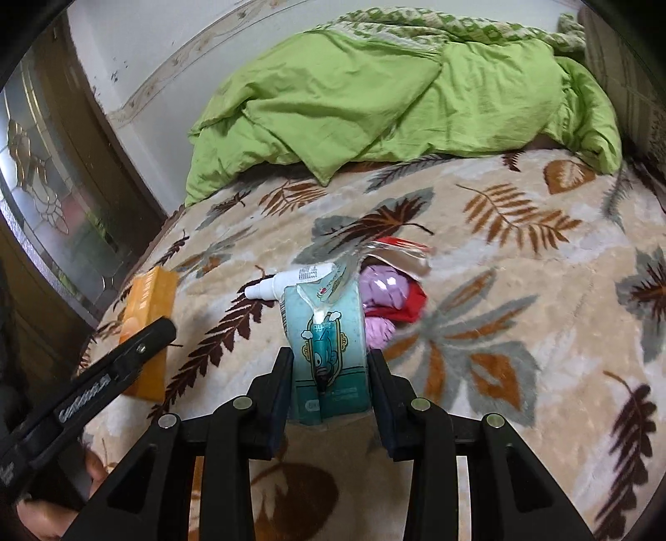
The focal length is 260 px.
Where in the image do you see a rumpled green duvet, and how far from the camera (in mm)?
(396, 96), 330 mm

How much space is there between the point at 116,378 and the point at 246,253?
26.3 centimetres

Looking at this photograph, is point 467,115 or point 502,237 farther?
point 467,115

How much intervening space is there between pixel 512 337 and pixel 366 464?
13.3cm

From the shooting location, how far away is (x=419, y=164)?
0.37m

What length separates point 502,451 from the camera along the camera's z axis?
4.8 centimetres

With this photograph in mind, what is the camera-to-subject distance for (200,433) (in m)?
0.06

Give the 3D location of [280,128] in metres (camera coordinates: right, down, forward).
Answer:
(-0.083, -0.275, 0.376)

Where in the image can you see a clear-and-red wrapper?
(399,251)

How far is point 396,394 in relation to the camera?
0.266 ft

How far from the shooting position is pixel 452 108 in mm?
326

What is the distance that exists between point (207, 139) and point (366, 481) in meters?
0.69

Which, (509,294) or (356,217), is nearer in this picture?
(509,294)

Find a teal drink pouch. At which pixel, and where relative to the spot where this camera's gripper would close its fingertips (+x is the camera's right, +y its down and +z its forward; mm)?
(328, 345), offset (-1, -12, -22)

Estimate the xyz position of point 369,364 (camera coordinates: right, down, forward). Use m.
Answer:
(0.017, 0.033, 0.105)

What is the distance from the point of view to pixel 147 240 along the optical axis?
0.84 m

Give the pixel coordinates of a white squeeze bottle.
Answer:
(287, 280)

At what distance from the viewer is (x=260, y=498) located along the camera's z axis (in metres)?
0.12

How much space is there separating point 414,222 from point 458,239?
58 mm

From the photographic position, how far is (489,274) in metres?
0.19

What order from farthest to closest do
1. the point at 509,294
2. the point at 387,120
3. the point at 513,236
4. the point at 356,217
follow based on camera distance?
the point at 387,120, the point at 356,217, the point at 513,236, the point at 509,294
